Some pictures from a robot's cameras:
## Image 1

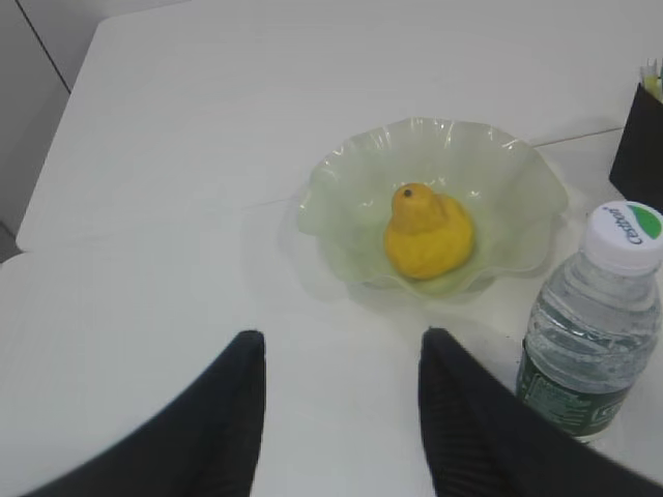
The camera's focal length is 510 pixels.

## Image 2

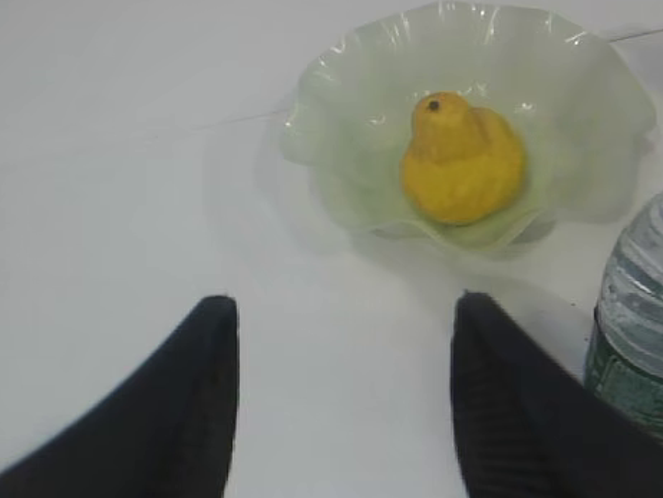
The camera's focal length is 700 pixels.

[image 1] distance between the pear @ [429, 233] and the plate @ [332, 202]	4.5 inches
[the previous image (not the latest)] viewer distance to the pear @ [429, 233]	15.6 inches
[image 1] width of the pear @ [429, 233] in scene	2.7 inches
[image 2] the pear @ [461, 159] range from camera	15.6 inches
